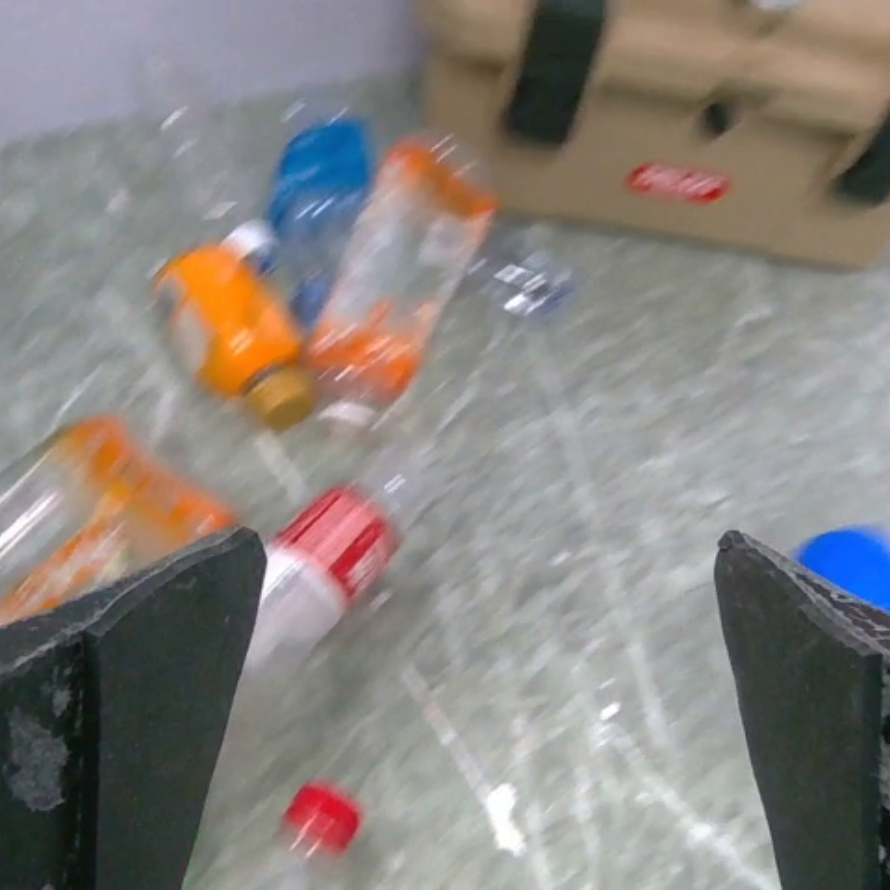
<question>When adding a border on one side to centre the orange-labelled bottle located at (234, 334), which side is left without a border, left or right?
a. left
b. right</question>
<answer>b</answer>
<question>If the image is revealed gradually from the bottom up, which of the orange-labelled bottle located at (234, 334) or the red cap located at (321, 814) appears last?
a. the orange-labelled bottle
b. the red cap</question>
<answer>a</answer>
